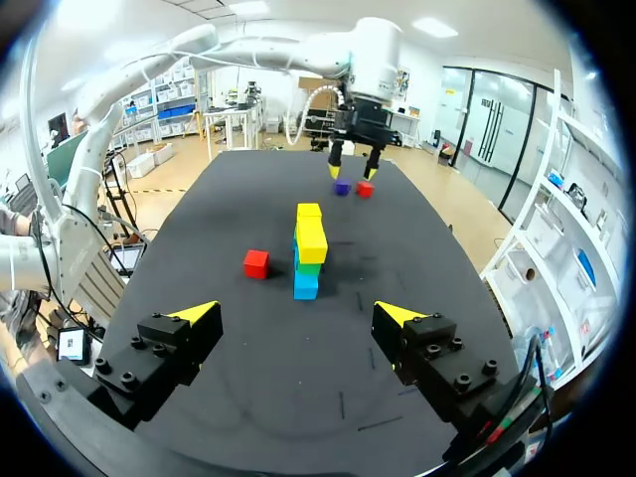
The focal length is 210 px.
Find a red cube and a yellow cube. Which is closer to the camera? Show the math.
Red cube: at (256, 260), depth ≈ 29.6 cm
Yellow cube: at (310, 234), depth ≈ 25.9 cm
Depths: 25.9 < 29.6
Answer: yellow cube
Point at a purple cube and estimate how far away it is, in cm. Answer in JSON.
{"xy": [341, 186], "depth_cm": 50.7}
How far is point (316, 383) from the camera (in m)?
0.195
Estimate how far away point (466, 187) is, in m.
2.825
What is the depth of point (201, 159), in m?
2.617
